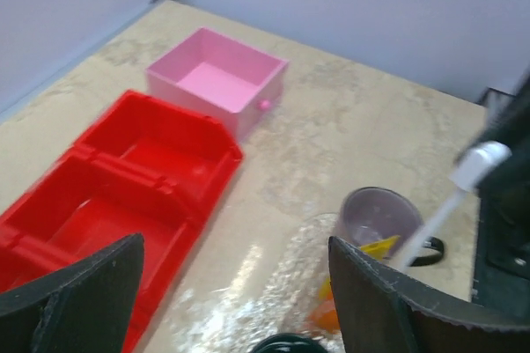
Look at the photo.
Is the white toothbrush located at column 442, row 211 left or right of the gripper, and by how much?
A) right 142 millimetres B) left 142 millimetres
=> A
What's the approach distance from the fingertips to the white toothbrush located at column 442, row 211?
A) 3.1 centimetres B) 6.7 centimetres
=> B
